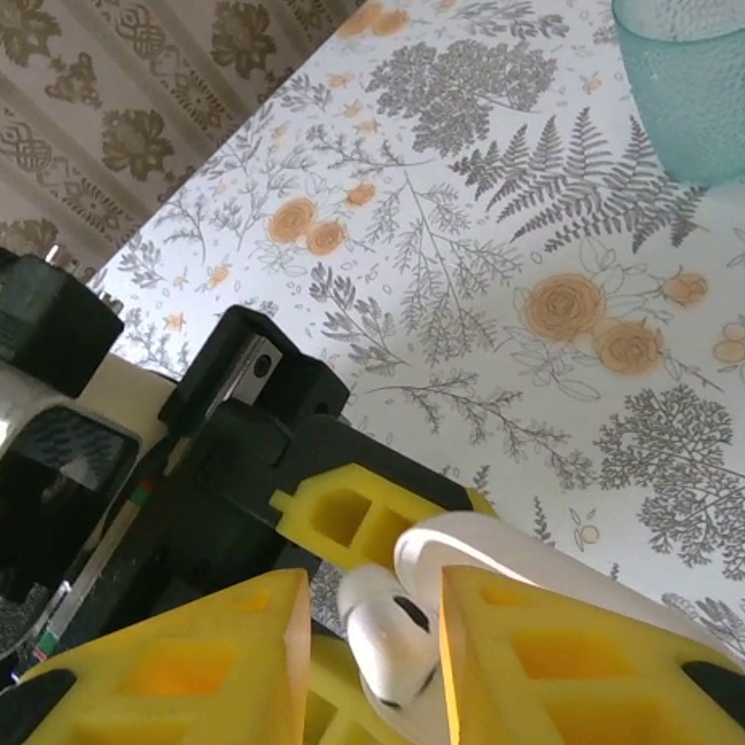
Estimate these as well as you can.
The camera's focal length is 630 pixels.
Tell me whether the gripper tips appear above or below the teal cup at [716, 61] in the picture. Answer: below
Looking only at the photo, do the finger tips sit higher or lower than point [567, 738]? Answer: higher
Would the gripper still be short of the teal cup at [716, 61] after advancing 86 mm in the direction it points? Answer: yes
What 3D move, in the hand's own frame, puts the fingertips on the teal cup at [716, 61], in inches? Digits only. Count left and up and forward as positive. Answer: -5, 3, 8
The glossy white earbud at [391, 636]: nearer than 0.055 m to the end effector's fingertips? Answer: yes
